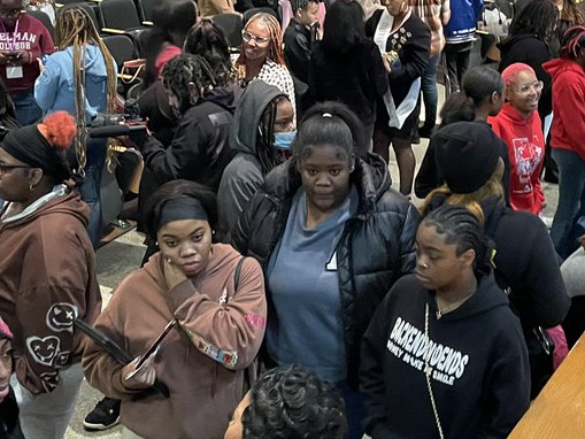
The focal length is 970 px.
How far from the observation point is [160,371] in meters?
2.44

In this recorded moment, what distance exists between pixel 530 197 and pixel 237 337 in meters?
2.06

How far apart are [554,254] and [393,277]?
1.53ft

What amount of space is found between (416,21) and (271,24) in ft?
5.36

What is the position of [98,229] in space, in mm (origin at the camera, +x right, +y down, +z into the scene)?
(-933, 44, 4699)

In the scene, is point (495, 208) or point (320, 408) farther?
point (495, 208)

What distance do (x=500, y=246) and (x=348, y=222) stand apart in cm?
43

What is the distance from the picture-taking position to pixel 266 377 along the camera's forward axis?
159 centimetres

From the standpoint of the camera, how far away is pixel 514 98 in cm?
396

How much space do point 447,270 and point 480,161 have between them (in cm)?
51

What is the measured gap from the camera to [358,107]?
504cm

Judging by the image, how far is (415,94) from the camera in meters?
5.67

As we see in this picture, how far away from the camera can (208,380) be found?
8.10ft

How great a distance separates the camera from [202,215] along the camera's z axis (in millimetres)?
2517

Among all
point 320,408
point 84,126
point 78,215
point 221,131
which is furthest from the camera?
point 84,126

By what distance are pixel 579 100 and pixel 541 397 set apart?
1805mm

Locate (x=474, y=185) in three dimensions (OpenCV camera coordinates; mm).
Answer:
(523, -98, 2762)

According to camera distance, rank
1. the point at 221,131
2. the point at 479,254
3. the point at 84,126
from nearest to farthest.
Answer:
the point at 479,254, the point at 221,131, the point at 84,126

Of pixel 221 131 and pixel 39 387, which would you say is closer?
pixel 39 387

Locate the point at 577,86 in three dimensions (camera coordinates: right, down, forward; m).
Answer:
(1.30, -0.61, 4.35)

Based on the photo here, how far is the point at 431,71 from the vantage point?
5.70 m

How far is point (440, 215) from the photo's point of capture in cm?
237

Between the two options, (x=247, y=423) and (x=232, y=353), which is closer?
(x=247, y=423)
